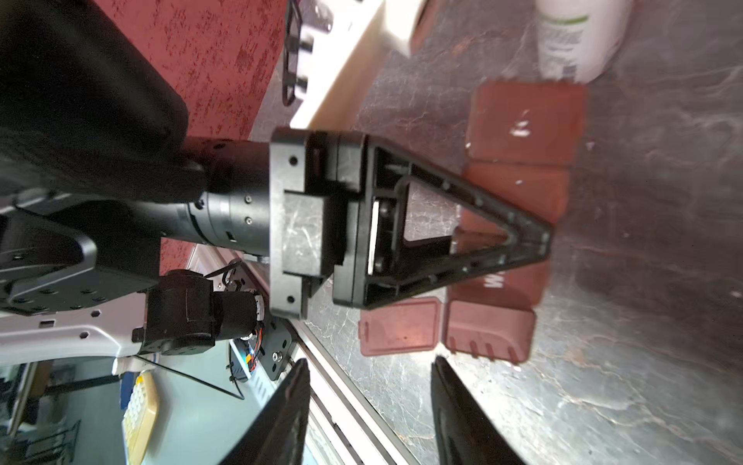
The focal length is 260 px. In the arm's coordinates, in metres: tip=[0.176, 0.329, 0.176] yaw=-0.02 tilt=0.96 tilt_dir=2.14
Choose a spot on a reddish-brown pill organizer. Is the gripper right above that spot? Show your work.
Reddish-brown pill organizer: at (523, 124)
Where the gripper would land: (415, 358)
Error right in the image ≈ 0.060 m
Error up in the image ≈ 0.085 m
Image right, in the arm's axes = (cos(yaw), sin(yaw)) = (cos(-0.02), sin(-0.02)) = (1.000, -0.020)
Image up, in the arm's axes = (-sin(yaw), cos(yaw)) = (0.020, 1.000)
Move = error right * image right + error up * image up = 0.060 * (1.000, -0.020) + 0.085 * (0.020, 1.000) = (0.062, 0.084) m
Target = tip + move = (0.176, 0.329) + (0.062, 0.084) = (0.238, 0.413) m
Length of the move = sqrt(0.062^2 + 0.084^2) = 0.104 m
Lined up (within 0.02 m)? 0.104 >= 0.02, so no
